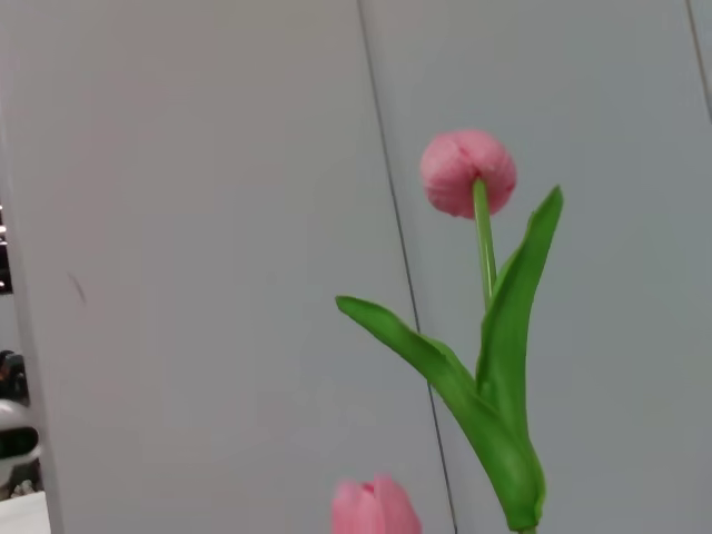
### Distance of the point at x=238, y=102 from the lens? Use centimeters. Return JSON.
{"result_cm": 67.3}

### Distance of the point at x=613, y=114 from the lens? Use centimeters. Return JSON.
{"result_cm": 50.3}

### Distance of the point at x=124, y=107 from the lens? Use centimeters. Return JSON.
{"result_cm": 63.3}

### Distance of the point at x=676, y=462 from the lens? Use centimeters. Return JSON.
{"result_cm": 48.0}

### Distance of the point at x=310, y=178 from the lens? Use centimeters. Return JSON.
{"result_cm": 70.1}

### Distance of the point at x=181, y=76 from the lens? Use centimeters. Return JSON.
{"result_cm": 65.3}

